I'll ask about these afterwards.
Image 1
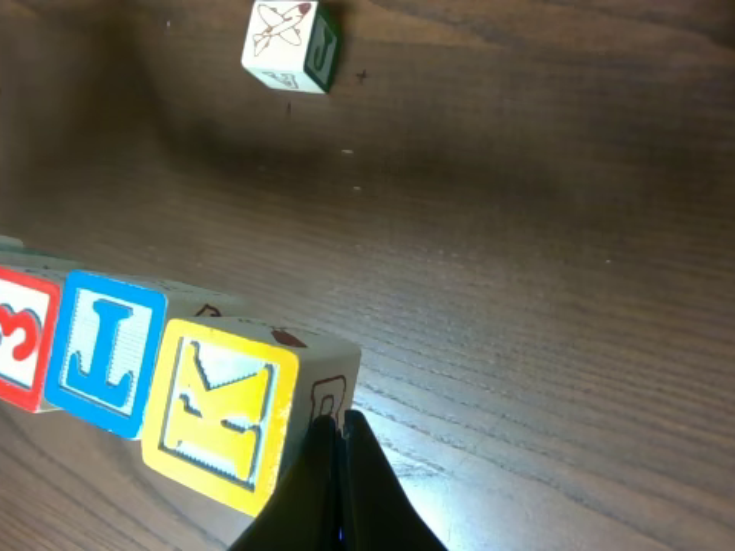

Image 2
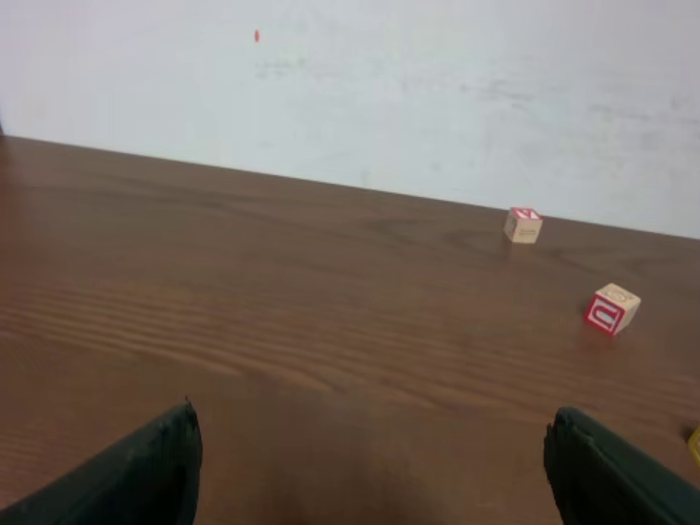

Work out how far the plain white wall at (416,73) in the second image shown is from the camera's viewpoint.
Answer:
Roughly 54.1 centimeters from the viewpoint.
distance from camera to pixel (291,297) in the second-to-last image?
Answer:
Approximately 22.9 centimeters.
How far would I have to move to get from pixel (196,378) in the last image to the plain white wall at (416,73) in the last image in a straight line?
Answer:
roughly 40.8 centimeters
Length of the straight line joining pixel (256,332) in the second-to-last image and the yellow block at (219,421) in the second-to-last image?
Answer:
Roughly 1.7 centimeters in a straight line.
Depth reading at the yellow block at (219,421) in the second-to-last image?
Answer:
Maybe 8.4 centimeters.
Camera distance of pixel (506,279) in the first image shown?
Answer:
20.6 centimeters from the camera.
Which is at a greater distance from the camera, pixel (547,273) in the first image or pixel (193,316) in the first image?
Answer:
That would be pixel (547,273) in the first image.
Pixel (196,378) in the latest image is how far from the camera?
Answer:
Close to 32.5 centimeters.
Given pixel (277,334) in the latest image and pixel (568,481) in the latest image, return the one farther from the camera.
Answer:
The farther one is pixel (277,334) in the latest image.
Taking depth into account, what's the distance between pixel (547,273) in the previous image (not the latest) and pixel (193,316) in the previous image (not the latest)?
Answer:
My estimate is 14.8 centimeters.
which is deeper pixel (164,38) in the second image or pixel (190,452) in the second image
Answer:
Pixel (164,38) in the second image is more distant.
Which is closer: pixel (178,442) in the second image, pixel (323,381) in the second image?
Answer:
Pixel (178,442) in the second image, I think.
